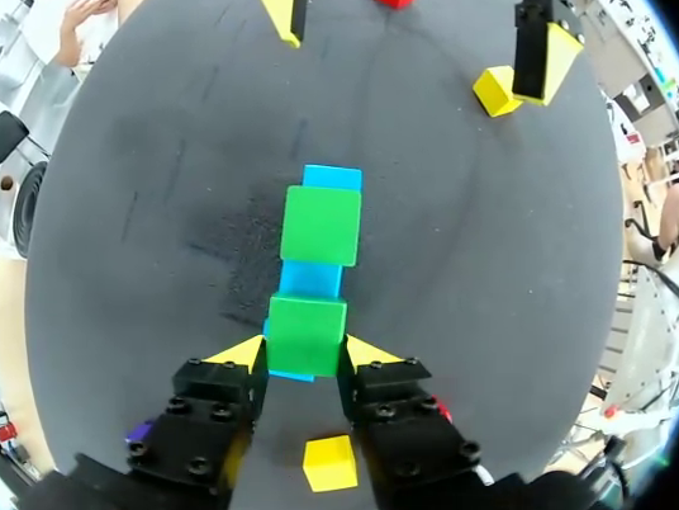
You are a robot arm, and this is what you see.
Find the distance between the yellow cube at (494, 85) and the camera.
around 136 millimeters
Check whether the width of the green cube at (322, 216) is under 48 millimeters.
yes
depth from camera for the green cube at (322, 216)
around 106 millimeters
